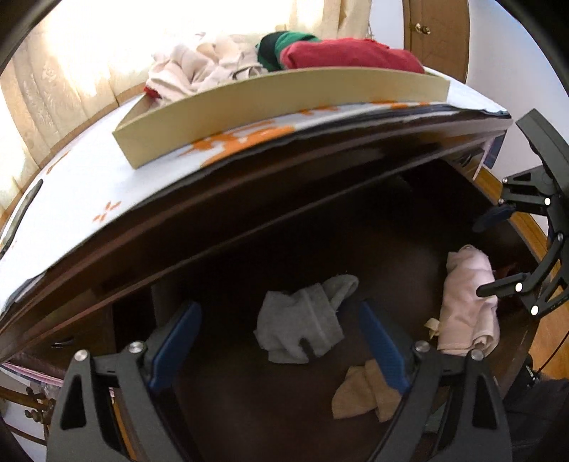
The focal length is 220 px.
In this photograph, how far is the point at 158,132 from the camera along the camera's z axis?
0.093 metres

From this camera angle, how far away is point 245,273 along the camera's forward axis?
0.226m

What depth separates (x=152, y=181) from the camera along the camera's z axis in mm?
86

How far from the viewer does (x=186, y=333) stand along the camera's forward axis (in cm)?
9.1

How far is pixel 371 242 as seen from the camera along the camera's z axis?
0.238 meters

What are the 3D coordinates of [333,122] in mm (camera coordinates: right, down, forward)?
(29, -62, 98)

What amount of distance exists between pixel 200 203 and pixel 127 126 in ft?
0.211

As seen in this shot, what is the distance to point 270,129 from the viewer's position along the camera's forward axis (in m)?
0.096

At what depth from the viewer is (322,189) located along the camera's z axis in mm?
122

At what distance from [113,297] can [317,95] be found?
0.601 feet

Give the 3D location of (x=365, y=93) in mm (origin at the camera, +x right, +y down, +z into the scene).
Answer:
(60, -102, 114)

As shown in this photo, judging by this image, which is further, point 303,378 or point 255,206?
point 303,378

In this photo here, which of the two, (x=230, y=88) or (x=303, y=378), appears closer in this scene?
(x=230, y=88)

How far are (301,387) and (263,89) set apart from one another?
218 mm

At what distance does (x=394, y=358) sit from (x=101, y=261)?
5.33 inches

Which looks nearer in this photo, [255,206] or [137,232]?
[137,232]

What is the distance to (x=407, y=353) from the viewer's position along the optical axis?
0.064 meters
